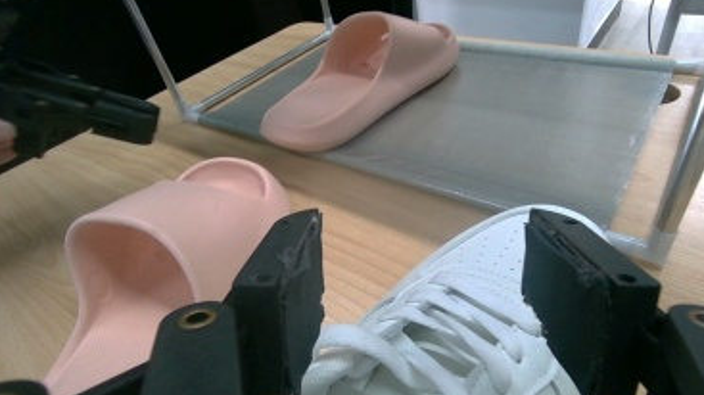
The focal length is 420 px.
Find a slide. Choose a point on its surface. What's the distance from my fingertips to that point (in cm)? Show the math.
Where the fingertips would meet: pixel (421, 240), depth ~ 11.2 cm
Slide: pixel (367, 77), depth ~ 42.1 cm
Ahead = object depth - fingertip depth = 42.1 - 11.2 = 30.9 cm
Right of the fingertips ~ -3.0 cm
Down from the fingertips ~ -14.6 cm
Distance = sqrt(ahead**2 + right**2 + down**2) = sqrt(30.9**2 + (-3.0)**2 + (-14.6)**2) = 34.3 cm
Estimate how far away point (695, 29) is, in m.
1.658
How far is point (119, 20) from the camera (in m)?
1.039
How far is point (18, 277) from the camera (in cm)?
32.1
